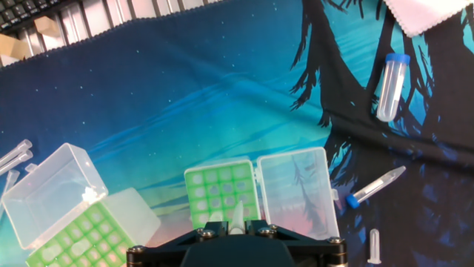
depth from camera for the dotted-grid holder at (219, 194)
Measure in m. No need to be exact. About 0.42 m from the camera.
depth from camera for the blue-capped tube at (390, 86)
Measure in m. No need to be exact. About 0.52 m from the camera.
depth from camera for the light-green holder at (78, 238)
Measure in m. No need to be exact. About 0.43 m from the camera.
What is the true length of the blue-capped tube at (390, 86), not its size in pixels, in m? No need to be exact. Probably 0.11 m.
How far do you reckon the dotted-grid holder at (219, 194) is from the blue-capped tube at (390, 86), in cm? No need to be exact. It comes to 32 cm.
